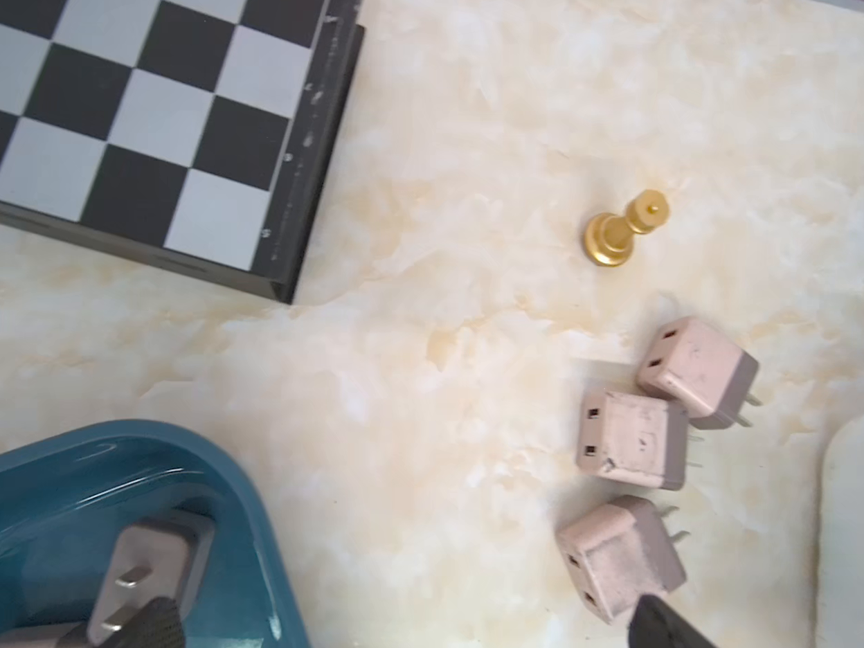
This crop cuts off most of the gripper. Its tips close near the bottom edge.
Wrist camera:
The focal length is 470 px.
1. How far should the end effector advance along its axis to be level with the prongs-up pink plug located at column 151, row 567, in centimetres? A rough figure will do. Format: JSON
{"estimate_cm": 6}
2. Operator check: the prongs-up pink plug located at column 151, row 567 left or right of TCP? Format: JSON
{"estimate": "left"}
